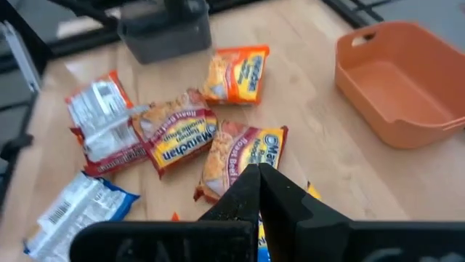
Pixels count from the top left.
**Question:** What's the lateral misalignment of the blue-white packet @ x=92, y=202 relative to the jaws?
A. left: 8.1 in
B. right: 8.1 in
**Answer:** A.

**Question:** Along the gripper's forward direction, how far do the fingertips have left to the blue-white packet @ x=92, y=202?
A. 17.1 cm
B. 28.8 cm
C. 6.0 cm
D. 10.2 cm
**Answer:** A.

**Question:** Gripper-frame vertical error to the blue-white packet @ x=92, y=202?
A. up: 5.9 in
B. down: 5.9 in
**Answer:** B.

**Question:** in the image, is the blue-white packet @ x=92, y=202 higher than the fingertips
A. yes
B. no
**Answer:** B.

